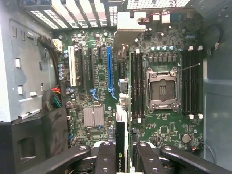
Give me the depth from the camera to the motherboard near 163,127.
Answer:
32.8 cm.
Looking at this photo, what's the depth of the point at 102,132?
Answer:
32.9 cm.
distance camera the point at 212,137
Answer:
29.9 cm.
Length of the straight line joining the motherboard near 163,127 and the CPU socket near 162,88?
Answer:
8.9 cm.
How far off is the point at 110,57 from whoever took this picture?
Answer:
30.7 cm.
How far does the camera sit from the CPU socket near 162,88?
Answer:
31.9 cm.
